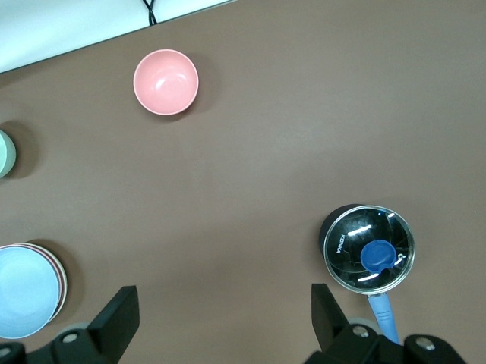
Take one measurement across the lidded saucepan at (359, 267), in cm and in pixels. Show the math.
True span ≈ 15.5 cm
Endpoints: (325, 261), (405, 277)
Span in pixels = √((405 - 325)² + (277 - 261)²) = 82 px
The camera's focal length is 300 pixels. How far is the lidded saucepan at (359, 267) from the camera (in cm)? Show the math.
Depth = focal length · true span / span in pixels = 300 · 15.5 / 82 = 56.7 cm
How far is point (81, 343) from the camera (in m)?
0.10
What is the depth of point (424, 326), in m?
0.64
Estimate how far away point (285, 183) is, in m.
0.65
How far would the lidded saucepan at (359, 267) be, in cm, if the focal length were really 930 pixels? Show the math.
Depth = focal length · true span / span in pixels = 930 · 15.5 / 82 = 175.8 cm
